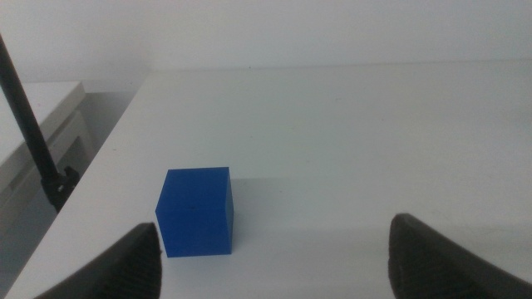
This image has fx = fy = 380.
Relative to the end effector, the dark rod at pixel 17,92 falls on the left.
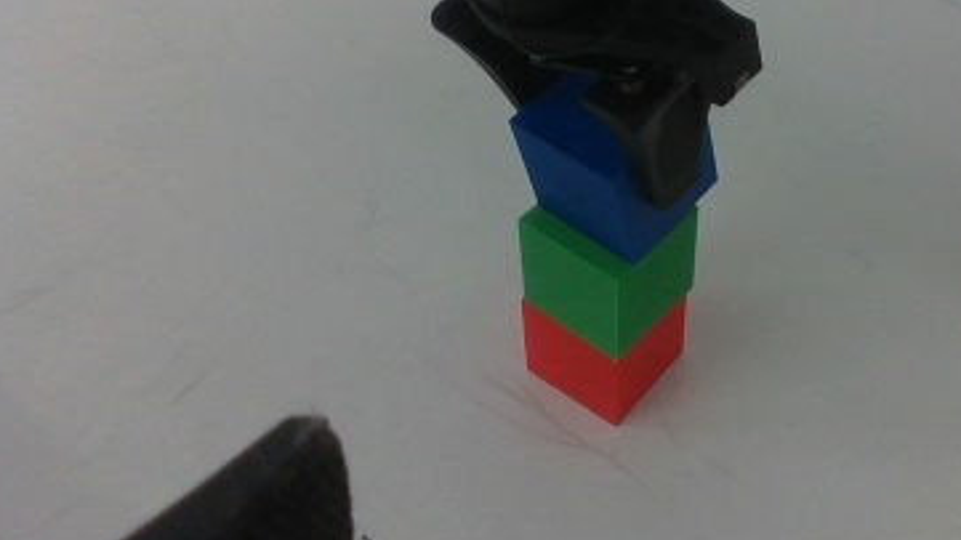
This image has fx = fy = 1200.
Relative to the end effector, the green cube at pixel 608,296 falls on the left.
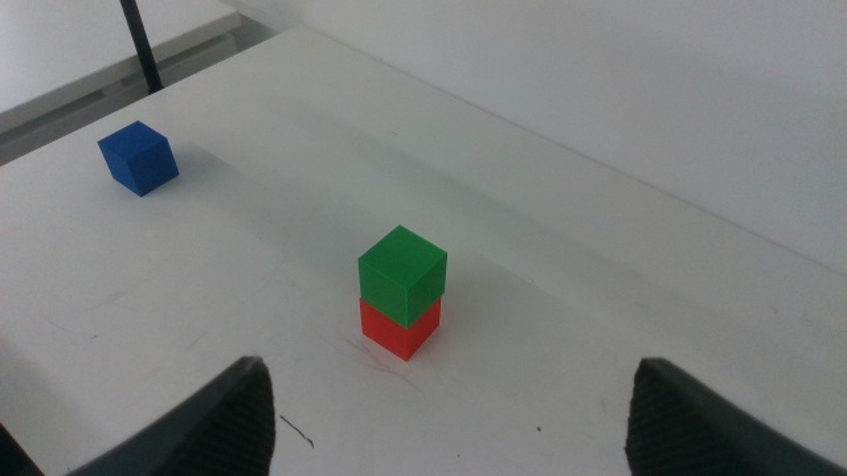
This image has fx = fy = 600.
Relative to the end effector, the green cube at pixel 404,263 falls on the left.
